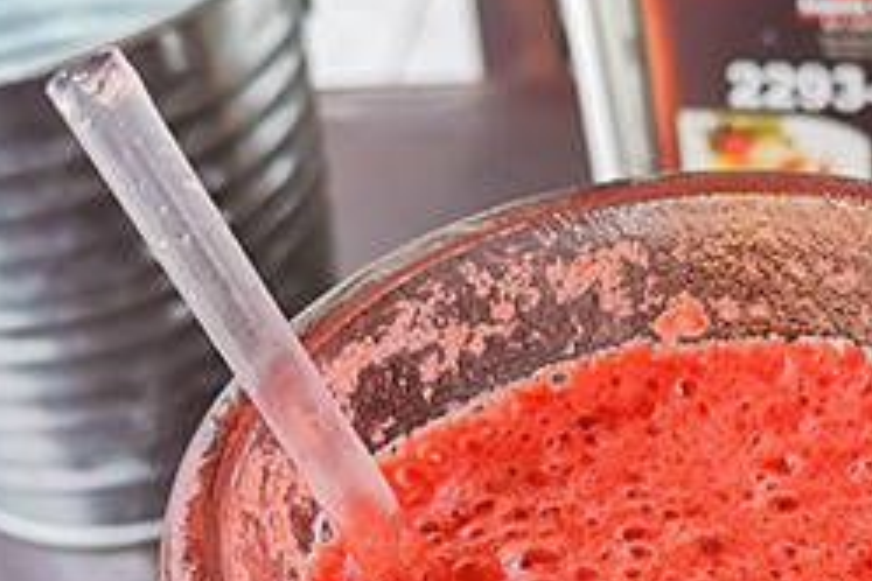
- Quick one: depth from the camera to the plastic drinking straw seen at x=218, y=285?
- 30.9cm
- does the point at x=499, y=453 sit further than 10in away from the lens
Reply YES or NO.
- YES
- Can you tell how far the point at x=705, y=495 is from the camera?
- 33.7cm
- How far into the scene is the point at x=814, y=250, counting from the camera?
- 34.3cm
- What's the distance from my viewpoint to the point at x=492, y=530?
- 33.7cm
